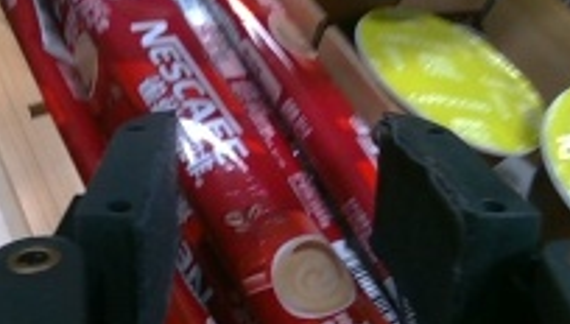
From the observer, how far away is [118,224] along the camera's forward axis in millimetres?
67

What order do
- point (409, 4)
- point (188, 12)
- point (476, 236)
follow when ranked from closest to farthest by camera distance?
point (476, 236) < point (188, 12) < point (409, 4)

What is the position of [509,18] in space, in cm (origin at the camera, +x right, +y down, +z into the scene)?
(6.6, -4.3, 18.4)

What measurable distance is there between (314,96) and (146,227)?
7.0 cm

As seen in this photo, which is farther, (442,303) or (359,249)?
(359,249)

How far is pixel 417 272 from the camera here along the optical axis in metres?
0.086

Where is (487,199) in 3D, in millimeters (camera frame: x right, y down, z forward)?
(24, 4, 76)

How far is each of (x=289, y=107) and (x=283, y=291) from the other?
0.147 ft

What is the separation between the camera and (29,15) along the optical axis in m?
0.140

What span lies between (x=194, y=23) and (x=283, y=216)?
0.056 meters

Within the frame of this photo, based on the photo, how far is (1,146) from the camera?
109mm

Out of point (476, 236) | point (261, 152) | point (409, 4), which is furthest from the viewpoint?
point (409, 4)

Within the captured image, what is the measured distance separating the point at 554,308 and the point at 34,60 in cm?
11.6

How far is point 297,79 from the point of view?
5.26 inches

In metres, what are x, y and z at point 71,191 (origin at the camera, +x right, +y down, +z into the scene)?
(-0.039, 0.005, 0.106)

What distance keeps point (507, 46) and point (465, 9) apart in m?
0.018

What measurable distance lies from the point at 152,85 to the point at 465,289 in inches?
2.79

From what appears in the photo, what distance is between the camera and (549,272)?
0.222 ft

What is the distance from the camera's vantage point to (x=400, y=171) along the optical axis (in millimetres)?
89

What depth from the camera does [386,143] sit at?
92mm

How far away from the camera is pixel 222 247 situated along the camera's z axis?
4.19 inches

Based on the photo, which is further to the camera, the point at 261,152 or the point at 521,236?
the point at 261,152

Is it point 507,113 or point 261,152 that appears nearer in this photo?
point 261,152
